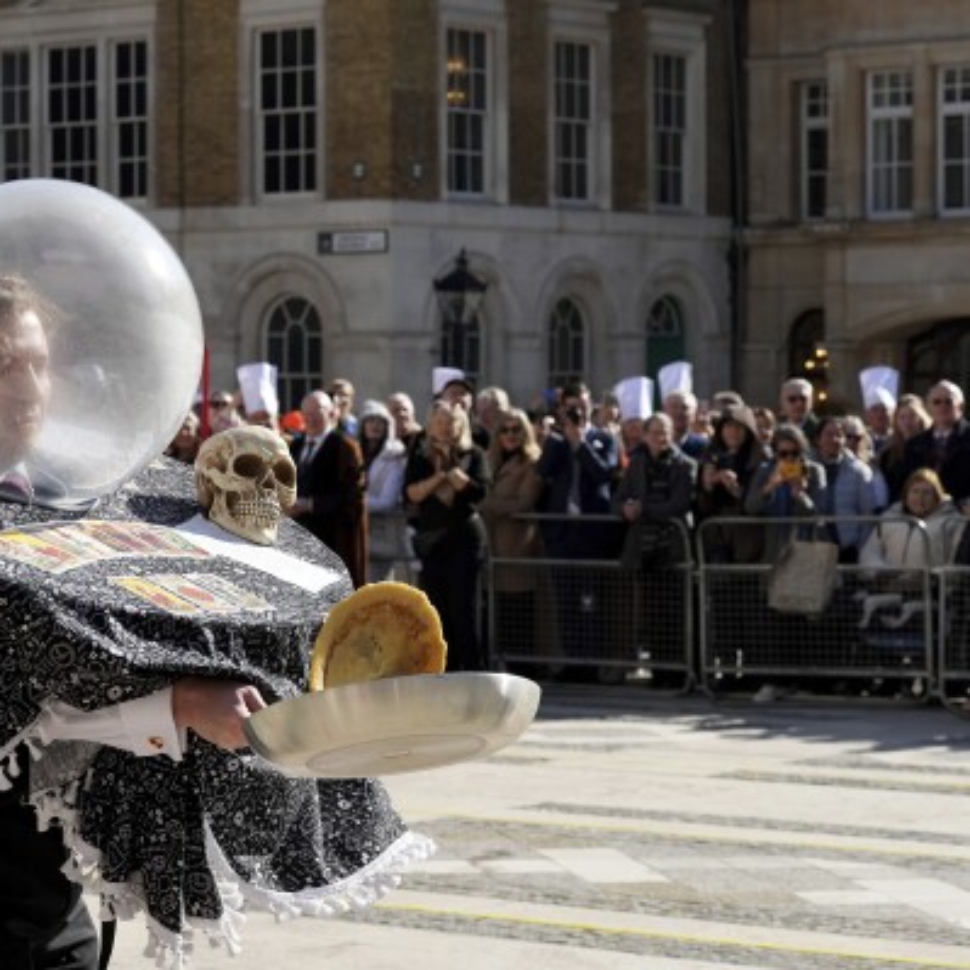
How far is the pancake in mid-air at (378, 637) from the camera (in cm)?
548.8
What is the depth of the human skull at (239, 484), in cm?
632.8
